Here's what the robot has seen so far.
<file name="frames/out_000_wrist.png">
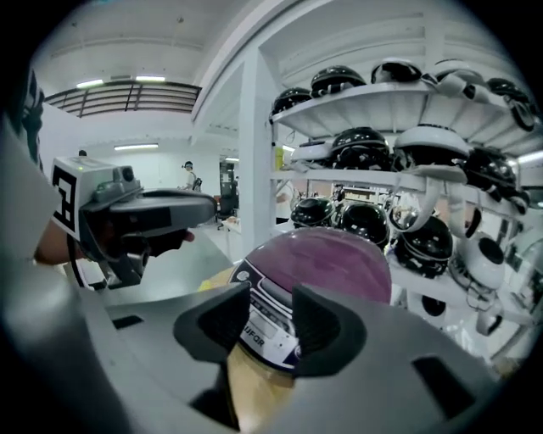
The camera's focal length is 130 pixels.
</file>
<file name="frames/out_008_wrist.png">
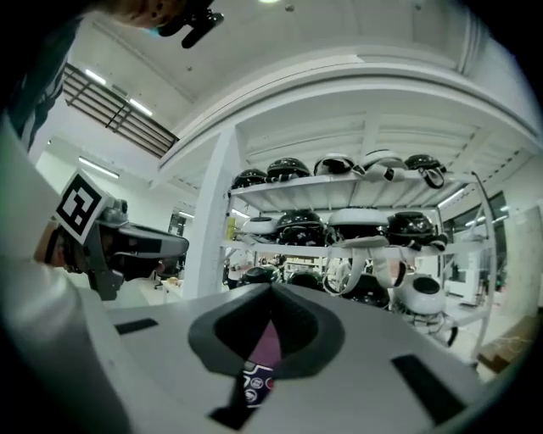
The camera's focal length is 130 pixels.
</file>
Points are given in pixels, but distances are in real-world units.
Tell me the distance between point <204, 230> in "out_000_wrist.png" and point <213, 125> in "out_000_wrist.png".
2.76 meters
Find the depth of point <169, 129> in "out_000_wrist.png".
2.12 meters
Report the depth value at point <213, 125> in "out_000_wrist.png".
2.55 meters
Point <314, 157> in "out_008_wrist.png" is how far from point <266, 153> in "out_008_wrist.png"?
0.75 meters
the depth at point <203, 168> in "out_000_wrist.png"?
3.72 meters
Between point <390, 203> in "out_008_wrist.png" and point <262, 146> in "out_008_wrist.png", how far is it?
1.76 meters
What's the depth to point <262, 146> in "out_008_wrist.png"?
1.77 meters
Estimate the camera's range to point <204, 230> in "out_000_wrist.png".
3.35 meters
